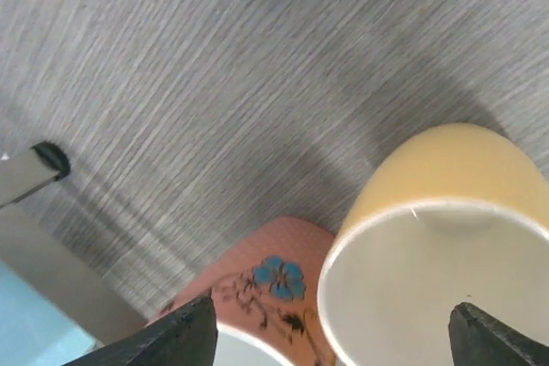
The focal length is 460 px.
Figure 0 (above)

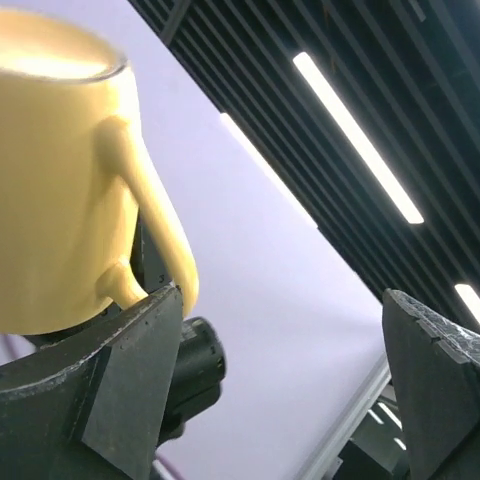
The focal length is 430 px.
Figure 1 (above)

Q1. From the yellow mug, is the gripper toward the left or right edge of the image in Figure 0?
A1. Left.

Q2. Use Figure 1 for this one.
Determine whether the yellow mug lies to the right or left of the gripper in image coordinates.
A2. Left.

